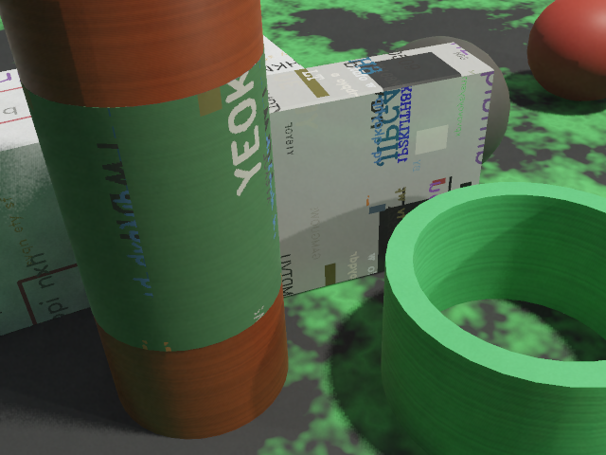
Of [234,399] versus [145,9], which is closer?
[145,9]

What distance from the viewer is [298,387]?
0.743 feet

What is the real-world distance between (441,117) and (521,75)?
0.210m

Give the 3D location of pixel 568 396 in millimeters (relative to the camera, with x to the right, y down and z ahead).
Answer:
(65, 41, 164)

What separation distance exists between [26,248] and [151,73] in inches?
4.89

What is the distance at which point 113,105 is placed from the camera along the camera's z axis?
143 mm

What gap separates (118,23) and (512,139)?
0.879 feet

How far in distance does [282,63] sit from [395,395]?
13.3cm

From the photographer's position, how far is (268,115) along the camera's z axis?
17.5 centimetres

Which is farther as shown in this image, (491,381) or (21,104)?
(21,104)

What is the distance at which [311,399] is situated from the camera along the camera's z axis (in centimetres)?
22.2

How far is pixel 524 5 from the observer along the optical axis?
52.6cm

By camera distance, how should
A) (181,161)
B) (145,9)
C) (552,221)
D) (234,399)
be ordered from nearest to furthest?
(145,9), (181,161), (234,399), (552,221)

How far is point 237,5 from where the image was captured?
0.146 meters

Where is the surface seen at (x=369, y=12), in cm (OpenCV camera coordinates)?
(5.3, -16.9, 52.6)

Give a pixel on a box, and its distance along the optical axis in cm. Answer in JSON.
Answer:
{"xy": [369, 154], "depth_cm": 23.7}

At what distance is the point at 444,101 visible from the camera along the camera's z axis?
0.773ft

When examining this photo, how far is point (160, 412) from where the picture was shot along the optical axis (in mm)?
206
